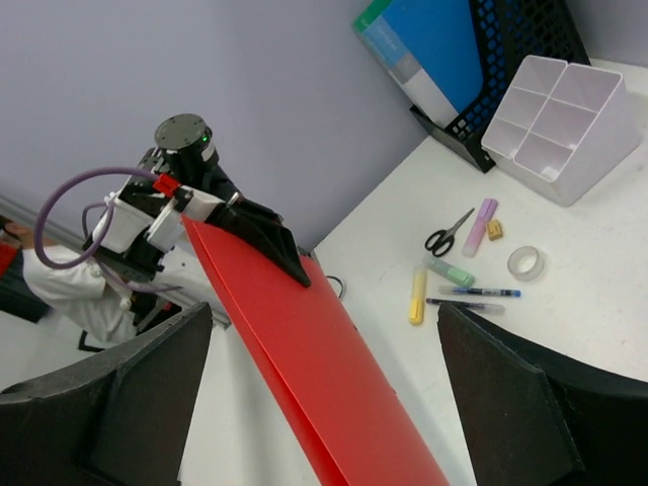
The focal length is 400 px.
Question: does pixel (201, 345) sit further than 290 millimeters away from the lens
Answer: No.

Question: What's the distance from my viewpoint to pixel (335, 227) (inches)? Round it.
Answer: About 43 inches.

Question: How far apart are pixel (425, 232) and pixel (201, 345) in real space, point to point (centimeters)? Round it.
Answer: I get 72 centimeters.

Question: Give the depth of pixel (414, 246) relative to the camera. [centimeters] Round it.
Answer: About 81 centimeters.

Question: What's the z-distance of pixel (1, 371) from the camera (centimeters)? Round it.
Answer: Approximately 229 centimeters.

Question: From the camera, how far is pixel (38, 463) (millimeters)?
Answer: That's 62 millimeters.

